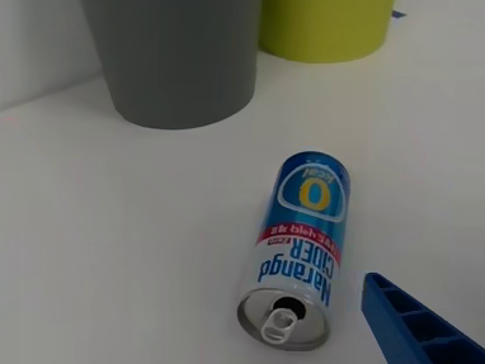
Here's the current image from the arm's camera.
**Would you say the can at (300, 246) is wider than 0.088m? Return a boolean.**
false

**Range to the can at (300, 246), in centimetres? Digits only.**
28.2

